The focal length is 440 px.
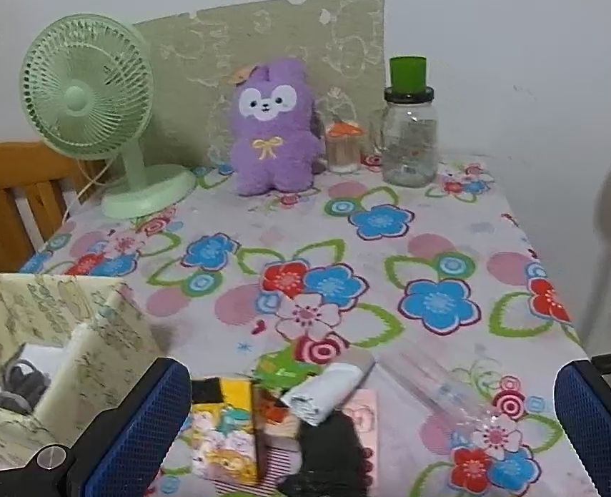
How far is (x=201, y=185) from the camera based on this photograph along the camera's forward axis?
0.727m

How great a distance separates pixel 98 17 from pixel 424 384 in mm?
566

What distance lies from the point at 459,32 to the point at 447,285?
0.449 metres

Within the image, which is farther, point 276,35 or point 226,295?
point 276,35

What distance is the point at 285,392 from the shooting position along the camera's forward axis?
1.036ft

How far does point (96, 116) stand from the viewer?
536 mm

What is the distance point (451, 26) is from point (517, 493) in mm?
663

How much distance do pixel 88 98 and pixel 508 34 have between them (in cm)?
65.4

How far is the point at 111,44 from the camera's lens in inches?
19.44

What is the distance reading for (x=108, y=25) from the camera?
1.578ft

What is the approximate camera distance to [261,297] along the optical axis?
1.504 feet

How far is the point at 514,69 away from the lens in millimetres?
644

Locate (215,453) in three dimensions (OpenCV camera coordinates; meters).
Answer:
(-0.065, 0.139, 0.275)

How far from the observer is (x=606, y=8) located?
1.800ft

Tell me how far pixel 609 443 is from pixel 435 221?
0.489 metres

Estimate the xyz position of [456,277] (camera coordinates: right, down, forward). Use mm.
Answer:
(158, 31, 442)

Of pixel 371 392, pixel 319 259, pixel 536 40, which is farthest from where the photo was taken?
pixel 536 40

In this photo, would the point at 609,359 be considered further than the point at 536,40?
Yes

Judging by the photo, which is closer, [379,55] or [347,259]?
[347,259]

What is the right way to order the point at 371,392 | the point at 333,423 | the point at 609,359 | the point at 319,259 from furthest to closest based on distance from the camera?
1. the point at 609,359
2. the point at 319,259
3. the point at 371,392
4. the point at 333,423

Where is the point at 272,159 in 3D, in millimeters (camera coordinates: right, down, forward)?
(-50, -129, 636)

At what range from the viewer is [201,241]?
0.568 m

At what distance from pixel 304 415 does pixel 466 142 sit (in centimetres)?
60.5
